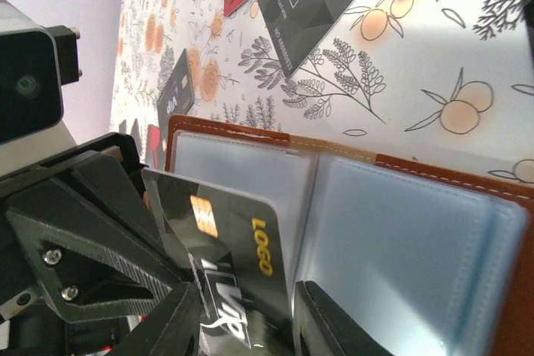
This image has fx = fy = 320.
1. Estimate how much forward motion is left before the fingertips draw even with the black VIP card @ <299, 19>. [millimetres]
The black VIP card @ <299, 19> is 96 mm ahead.
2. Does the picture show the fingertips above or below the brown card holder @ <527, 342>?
In the picture, the fingertips are above the brown card holder @ <527, 342>.
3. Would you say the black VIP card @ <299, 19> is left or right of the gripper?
The black VIP card @ <299, 19>? right.
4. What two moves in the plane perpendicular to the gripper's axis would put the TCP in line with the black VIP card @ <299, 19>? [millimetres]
To center the black VIP card @ <299, 19> on the tool axis, the gripper moves 21 mm to the right and 76 mm up.
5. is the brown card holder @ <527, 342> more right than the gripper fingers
yes
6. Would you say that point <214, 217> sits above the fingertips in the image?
Yes.
